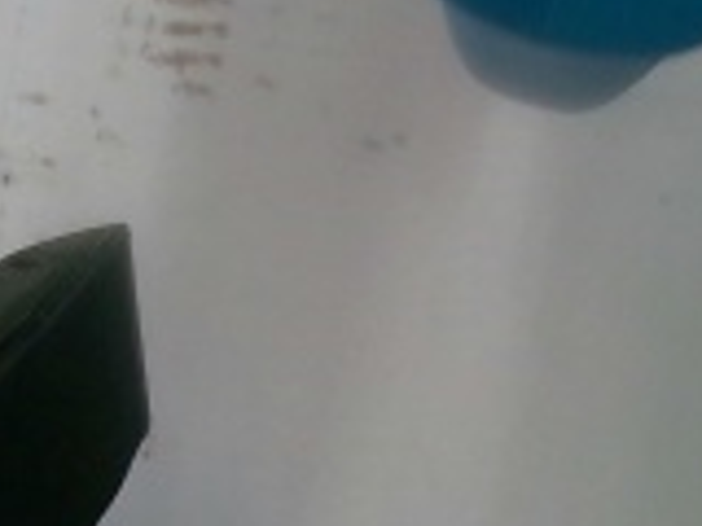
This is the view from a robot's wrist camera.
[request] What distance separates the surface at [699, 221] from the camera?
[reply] 34.0 cm
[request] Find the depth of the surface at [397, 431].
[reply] 35.9 cm
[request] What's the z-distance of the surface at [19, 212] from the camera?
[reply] 36.7 cm
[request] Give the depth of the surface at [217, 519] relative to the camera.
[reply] 37.0 cm
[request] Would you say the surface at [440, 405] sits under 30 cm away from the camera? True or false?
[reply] false
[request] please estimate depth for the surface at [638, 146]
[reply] 33.9 cm
